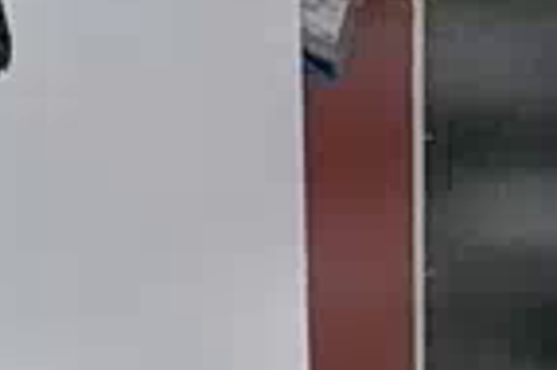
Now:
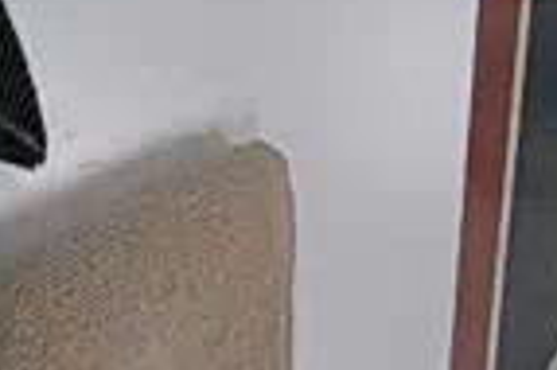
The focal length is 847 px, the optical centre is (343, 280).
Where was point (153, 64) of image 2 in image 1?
out of view
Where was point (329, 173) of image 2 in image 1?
out of view
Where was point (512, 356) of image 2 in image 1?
out of view
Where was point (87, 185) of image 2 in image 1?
out of view
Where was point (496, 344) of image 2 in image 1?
out of view
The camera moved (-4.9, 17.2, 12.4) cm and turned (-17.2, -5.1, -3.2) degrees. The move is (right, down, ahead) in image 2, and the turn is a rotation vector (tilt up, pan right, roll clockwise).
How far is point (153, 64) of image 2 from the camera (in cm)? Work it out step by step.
Match in image 1: out of view, so can't triangulate
Depth ≈ 26.5 cm
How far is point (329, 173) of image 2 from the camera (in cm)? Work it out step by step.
Match in image 1: out of view, so can't triangulate
Depth ≈ 37.4 cm
